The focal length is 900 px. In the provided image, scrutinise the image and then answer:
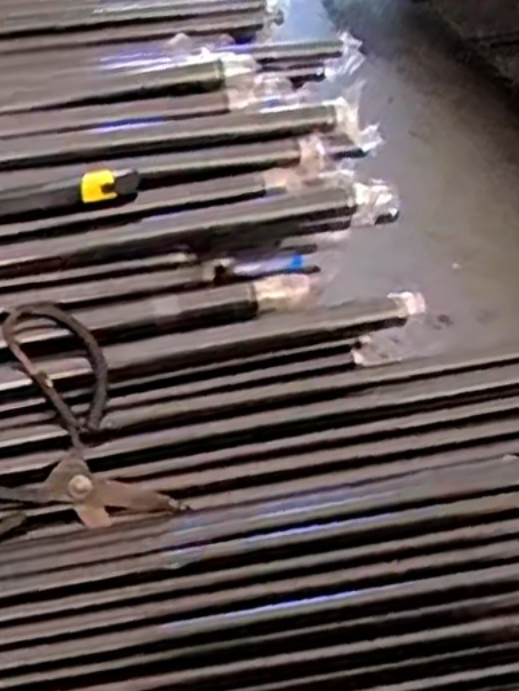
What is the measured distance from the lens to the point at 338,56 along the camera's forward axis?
0.900m

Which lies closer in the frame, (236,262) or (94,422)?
(94,422)

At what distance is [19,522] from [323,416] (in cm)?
21.4

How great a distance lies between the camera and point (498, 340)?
1.926m

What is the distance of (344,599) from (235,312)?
0.208 metres

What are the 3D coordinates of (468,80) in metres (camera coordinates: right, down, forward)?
(0.581, -0.740, 2.554)

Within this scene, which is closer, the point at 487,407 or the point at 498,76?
the point at 487,407

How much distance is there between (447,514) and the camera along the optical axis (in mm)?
554

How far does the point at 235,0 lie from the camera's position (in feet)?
2.889

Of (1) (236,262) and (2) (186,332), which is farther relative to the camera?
(1) (236,262)

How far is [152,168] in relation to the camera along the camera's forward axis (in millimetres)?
661

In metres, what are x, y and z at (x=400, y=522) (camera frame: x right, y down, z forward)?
(0.084, 0.106, 0.550)

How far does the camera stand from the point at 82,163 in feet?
2.130

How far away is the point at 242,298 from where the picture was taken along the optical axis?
0.632 m

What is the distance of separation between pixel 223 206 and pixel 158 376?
0.143 metres

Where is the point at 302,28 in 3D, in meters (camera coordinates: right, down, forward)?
(0.130, -0.987, 2.811)

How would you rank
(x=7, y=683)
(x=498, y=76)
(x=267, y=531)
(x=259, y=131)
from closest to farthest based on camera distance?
(x=7, y=683) < (x=267, y=531) < (x=259, y=131) < (x=498, y=76)

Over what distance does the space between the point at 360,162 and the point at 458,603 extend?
474 mm

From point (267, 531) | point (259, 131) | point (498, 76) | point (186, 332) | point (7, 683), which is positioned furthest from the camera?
point (498, 76)

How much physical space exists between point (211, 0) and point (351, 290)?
1.163m

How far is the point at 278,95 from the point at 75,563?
41.6cm

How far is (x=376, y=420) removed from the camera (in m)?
0.627

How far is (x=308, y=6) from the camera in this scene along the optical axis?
109.67 inches
